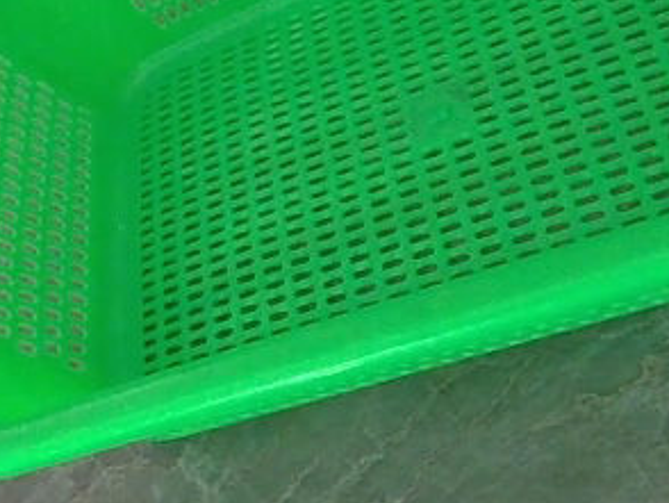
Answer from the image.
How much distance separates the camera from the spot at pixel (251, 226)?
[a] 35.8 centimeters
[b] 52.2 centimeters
a
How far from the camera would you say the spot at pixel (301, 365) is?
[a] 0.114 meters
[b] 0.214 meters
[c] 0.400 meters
b
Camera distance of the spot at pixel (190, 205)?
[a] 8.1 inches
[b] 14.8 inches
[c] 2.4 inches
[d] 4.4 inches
b
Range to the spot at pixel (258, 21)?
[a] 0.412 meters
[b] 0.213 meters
a
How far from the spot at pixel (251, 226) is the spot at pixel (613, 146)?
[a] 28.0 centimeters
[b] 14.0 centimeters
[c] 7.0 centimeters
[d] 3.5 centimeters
b
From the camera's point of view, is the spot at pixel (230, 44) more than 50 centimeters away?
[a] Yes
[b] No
b
